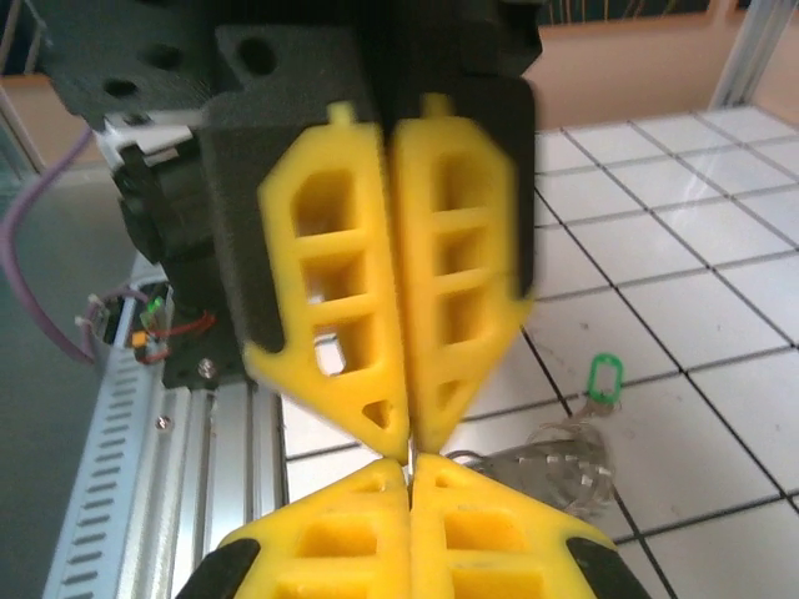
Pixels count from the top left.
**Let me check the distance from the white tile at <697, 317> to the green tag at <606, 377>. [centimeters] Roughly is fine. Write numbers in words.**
eleven centimetres

